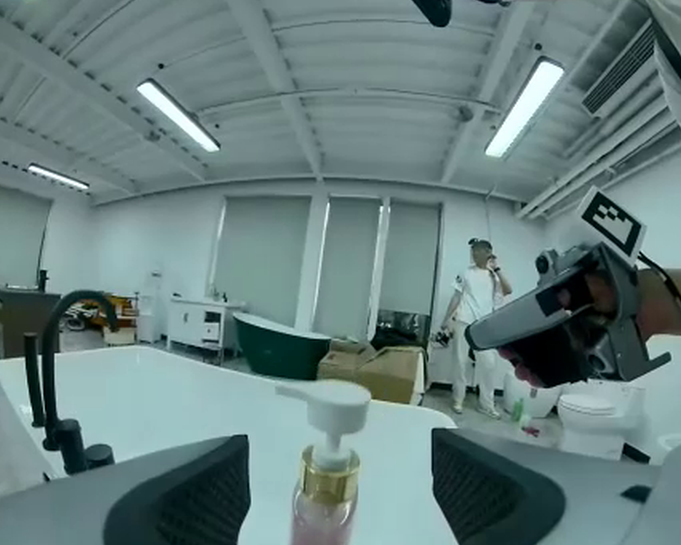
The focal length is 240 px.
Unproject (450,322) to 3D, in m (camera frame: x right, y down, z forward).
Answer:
(1.146, 0.487, 2.358)

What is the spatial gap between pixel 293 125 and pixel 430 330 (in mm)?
3010

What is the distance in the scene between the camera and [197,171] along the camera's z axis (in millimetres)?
3471

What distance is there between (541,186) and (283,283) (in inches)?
154.97

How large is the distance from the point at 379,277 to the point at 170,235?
144.74 inches

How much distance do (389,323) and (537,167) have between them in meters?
2.845

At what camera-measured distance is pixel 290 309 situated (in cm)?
344.4

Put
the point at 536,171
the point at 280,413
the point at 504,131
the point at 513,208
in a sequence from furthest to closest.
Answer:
the point at 513,208
the point at 536,171
the point at 504,131
the point at 280,413

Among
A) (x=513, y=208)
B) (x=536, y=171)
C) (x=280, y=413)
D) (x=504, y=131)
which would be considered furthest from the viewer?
(x=513, y=208)

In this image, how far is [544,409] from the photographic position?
192.2 cm

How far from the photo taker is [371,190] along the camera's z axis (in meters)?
3.578

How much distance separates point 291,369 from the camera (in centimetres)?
256.7

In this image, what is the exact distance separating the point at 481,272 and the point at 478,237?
3.844 ft

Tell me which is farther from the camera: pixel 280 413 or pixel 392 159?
pixel 392 159

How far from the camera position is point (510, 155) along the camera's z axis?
8.202ft

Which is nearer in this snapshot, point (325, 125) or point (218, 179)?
point (325, 125)

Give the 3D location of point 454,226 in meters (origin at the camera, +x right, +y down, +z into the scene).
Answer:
(1.615, -0.697, 3.318)

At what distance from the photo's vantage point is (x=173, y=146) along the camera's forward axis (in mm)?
2896

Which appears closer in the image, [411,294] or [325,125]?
[325,125]

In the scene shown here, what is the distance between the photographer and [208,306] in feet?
9.828

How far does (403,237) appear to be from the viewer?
11.488ft

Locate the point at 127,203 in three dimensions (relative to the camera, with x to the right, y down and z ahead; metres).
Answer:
(-4.414, -1.651, 4.117)

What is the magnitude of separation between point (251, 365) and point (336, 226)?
228.1 cm
